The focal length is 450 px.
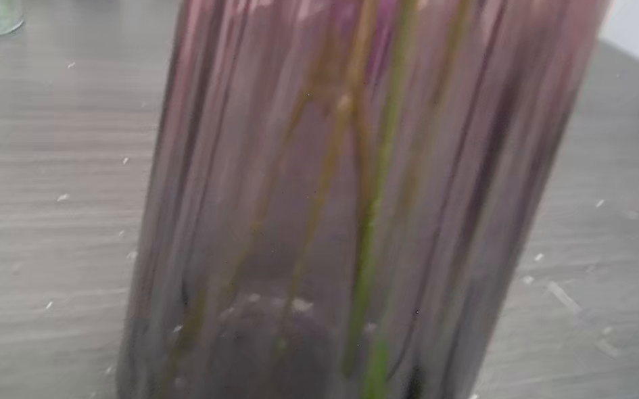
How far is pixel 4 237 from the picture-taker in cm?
18.7

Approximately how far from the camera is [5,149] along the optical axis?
229 mm

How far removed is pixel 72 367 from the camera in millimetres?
155

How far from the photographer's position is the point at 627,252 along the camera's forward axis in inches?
11.63

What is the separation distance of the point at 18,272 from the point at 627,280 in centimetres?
30.4

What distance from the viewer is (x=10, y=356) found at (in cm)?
15.1

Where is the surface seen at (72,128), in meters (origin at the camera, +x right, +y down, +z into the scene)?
(-0.153, -0.041, 0.258)

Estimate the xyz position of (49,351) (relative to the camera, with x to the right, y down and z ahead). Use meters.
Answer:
(-0.100, 0.053, 0.156)

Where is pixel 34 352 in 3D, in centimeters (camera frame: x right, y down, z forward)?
(-10.5, 5.3, 15.4)

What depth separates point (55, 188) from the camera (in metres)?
0.218

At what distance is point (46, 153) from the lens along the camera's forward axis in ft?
0.772

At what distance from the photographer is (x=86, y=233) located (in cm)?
20.2

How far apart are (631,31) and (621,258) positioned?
1.776 ft

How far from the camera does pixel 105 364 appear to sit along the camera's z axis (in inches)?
6.25
